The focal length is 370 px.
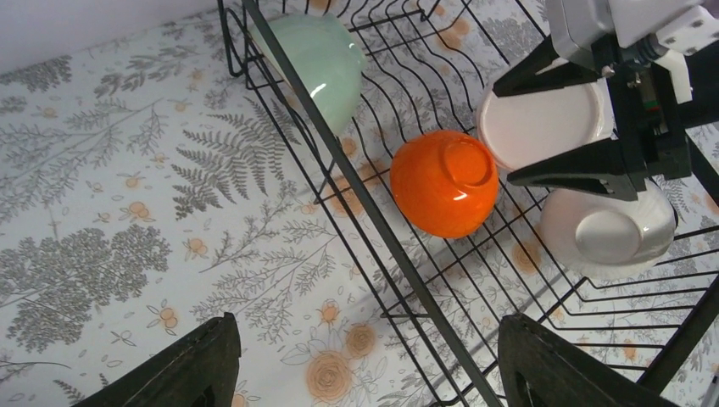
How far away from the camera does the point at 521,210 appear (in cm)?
44.4

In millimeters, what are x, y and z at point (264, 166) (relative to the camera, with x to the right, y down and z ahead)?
(-97, -36, 366)

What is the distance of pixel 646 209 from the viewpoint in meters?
0.33

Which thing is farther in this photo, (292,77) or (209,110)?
(209,110)

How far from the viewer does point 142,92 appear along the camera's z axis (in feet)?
1.16

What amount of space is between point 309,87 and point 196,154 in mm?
141

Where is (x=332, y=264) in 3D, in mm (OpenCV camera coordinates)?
(-27, 60, 354)

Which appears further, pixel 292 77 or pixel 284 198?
pixel 284 198

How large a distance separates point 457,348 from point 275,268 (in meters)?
0.19

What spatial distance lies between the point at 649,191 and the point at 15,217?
0.55 metres

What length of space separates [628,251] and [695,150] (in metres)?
0.11

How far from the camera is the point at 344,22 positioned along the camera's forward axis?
1.507 ft

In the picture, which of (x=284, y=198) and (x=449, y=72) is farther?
(x=449, y=72)

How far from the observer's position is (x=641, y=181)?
21.1 centimetres

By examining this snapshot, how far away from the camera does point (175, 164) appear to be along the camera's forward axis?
1.119 feet

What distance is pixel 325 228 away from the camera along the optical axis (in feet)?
1.20

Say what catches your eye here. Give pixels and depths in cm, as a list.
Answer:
- mint-green bowl [316,59]: 28.9 cm

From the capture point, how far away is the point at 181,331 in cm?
29.9
